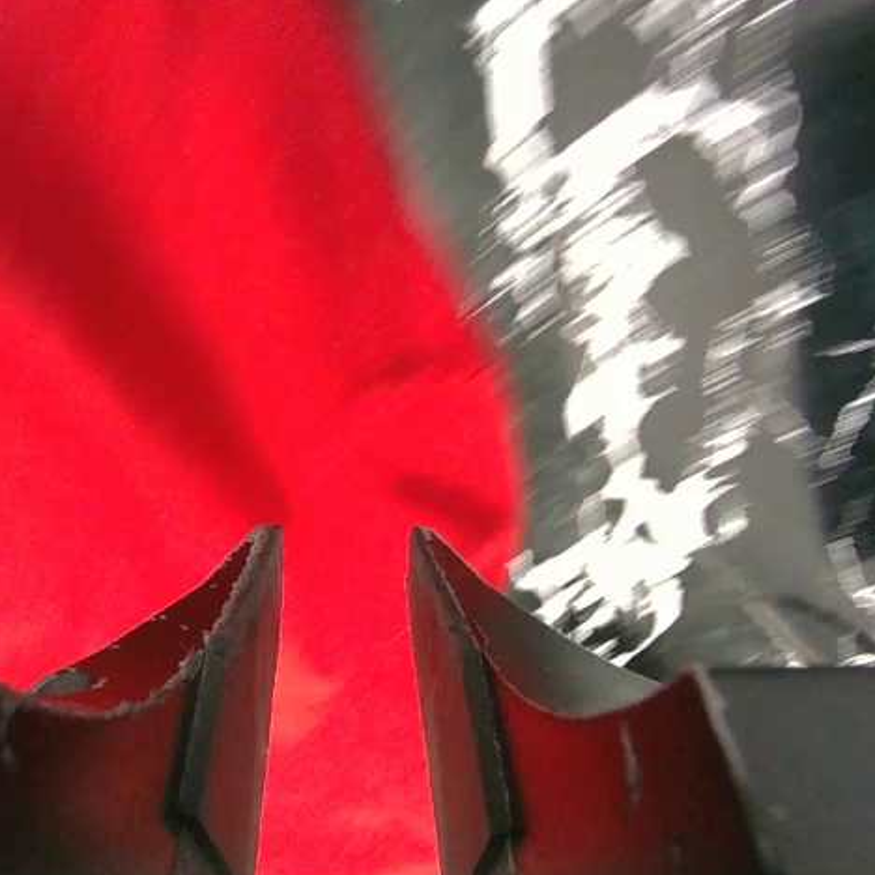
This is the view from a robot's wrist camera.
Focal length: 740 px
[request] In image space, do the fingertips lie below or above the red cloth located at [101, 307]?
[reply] below
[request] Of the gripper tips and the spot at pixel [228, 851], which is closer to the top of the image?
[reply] the gripper tips
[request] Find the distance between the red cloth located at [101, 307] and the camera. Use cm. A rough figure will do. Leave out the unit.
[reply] 17
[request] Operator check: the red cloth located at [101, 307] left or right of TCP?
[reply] left
